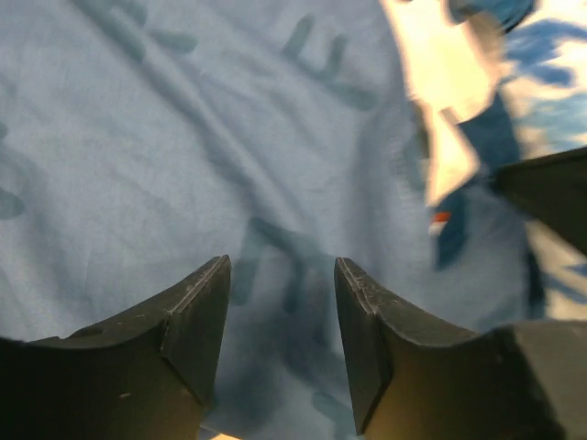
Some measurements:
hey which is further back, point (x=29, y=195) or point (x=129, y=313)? point (x=29, y=195)
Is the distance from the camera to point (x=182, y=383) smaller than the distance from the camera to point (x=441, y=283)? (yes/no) yes
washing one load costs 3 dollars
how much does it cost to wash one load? 3 dollars
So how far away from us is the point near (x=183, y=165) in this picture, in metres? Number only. 0.156
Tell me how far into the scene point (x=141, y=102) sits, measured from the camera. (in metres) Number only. 0.154
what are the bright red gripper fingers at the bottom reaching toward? the gripper fingers are actually black, and they're pointing toward the blue fabric.
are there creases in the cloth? yes, there are
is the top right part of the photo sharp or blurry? it's blurry, with soft edges and little clear detail.
